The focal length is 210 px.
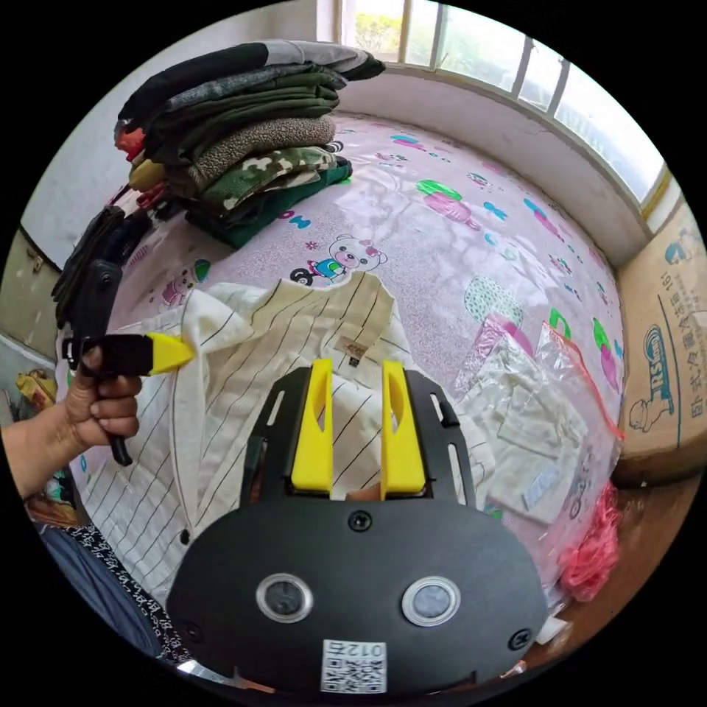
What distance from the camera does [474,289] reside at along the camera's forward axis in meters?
0.370

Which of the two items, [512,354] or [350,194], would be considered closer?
[512,354]

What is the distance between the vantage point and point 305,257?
1.207ft

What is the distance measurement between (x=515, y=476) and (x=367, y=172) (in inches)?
33.74

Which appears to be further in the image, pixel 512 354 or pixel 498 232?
pixel 498 232

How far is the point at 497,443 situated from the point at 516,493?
11.4 cm

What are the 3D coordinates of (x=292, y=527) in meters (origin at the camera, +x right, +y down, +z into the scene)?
(-0.017, 0.044, 0.042)

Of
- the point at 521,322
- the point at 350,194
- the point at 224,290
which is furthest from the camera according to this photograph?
the point at 350,194

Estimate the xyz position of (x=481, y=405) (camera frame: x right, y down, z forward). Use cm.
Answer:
(20.0, 7.3, 28.8)

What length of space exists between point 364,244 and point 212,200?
298 millimetres

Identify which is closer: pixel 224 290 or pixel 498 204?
pixel 224 290

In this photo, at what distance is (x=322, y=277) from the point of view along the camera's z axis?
1.156ft

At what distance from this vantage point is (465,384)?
0.305 m

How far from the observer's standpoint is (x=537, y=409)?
0.937 feet

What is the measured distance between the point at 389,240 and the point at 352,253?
94 mm

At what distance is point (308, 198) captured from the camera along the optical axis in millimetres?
432

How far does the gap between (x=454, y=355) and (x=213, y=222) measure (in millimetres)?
491

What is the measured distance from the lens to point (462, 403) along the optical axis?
0.950ft

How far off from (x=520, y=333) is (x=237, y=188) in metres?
0.584

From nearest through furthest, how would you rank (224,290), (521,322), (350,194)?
1. (224,290)
2. (521,322)
3. (350,194)

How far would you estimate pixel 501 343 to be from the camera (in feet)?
1.067

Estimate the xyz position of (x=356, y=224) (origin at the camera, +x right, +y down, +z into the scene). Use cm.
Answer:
(0.2, -30.1, 40.5)

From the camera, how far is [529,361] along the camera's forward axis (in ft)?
1.028
